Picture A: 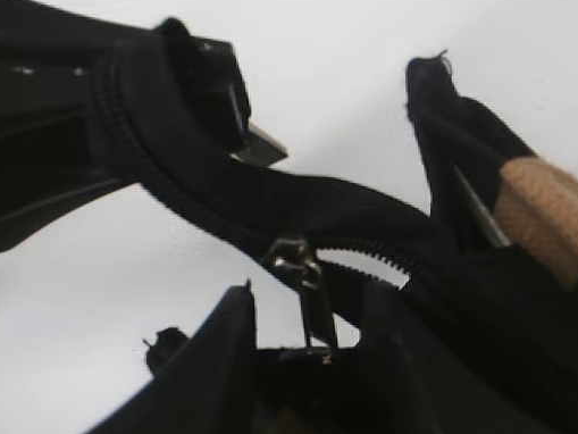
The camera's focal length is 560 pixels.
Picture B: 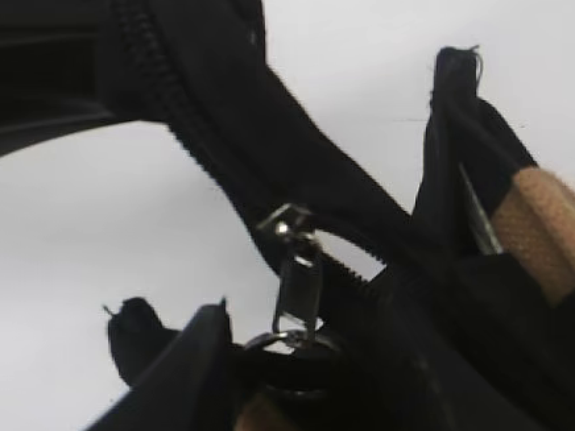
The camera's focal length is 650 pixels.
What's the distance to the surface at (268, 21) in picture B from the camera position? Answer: 41.2 centimetres
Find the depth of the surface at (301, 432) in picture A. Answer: 11.2 centimetres
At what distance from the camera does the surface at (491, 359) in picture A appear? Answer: 10.9 centimetres
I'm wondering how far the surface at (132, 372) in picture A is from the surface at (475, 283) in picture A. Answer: 28.4 centimetres
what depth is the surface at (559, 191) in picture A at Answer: 11.4 centimetres
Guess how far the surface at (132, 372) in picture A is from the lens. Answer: 34.9 centimetres
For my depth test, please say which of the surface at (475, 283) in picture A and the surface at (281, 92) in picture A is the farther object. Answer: The surface at (281, 92) in picture A
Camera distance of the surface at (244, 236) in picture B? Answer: 35.2 centimetres
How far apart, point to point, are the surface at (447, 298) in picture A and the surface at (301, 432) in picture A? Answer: 4.0 centimetres
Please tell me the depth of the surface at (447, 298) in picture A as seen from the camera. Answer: 11.3 centimetres
